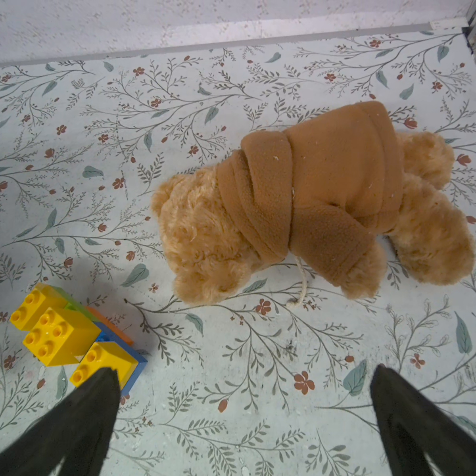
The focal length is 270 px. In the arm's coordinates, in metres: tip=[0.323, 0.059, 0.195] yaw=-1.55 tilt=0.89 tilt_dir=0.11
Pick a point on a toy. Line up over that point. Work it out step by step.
Toy: pixel (319, 185)
Going straight down, the gripper lands at: (268, 369)
Error right in the image ≈ 0.048 m
Error up in the image ≈ 0.124 m
Image right, in the arm's axes = (cos(yaw), sin(yaw)) = (cos(-1.55), sin(-1.55)) = (0.021, -1.000)
Image up, in the arm's axes = (-sin(yaw), cos(yaw)) = (1.000, 0.021)
Move = error right × image right + error up × image up = 0.048 × (0.021, -1.000) + 0.124 × (1.000, 0.021) = (0.125, -0.045) m
New position = tip + move = (0.323, 0.059) + (0.125, -0.045) = (0.448, 0.014) m
Distance to move = √(0.125² + (-0.045)²) = 0.133 m
Already lined up (within 0.02 m)? 0.133 ≥ 0.02, so no
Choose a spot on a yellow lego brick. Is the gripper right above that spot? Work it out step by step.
Yellow lego brick: pixel (44, 298)
Going straight down, the gripper lands at: (268, 369)
Error right in the image ≈ -0.197 m
Error up in the image ≈ 0.053 m
Image right, in the arm's axes = (cos(yaw), sin(yaw)) = (cos(-1.55), sin(-1.55)) = (0.021, -1.000)
Image up, in the arm's axes = (-sin(yaw), cos(yaw)) = (1.000, 0.021)
Move = error right × image right + error up × image up = -0.197 × (0.021, -1.000) + 0.053 × (1.000, 0.021) = (0.049, 0.198) m
New position = tip + move = (0.323, 0.059) + (0.049, 0.198) = (0.372, 0.257) m
Distance to move = √(0.049² + 0.198²) = 0.204 m
Lined up (within 0.02 m)? 0.204 ≥ 0.02, so no
